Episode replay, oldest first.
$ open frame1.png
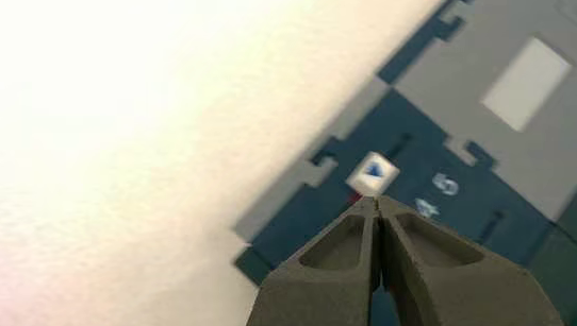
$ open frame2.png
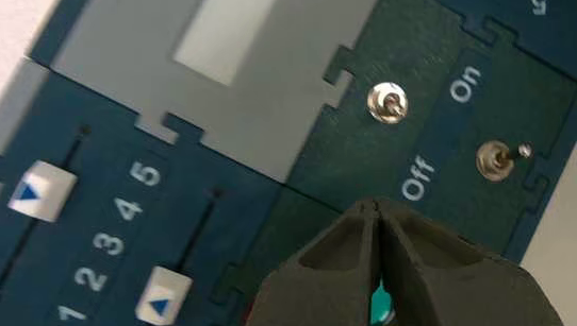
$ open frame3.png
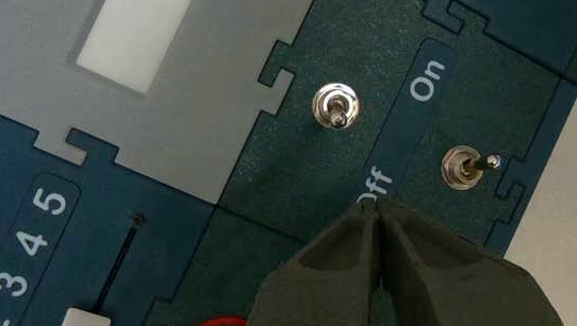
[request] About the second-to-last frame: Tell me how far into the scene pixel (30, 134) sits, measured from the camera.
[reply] The depth is 18.7 cm.
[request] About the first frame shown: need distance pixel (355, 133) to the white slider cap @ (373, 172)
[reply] My estimate is 2.5 cm.
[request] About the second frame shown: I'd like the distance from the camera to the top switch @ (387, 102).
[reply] About 18.9 cm from the camera.
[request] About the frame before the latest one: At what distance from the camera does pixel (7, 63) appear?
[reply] I'd say 18.6 cm.
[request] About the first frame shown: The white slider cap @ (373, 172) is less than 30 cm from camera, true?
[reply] yes
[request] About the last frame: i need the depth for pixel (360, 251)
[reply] About 9.8 cm from the camera.
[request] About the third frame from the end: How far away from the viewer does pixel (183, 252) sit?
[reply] The depth is 28.8 cm.
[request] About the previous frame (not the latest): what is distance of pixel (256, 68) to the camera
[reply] 18.8 cm, roughly.
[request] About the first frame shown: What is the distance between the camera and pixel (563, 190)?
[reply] 20.6 cm, roughly.
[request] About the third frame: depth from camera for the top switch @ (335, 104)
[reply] It's about 16.4 cm away.
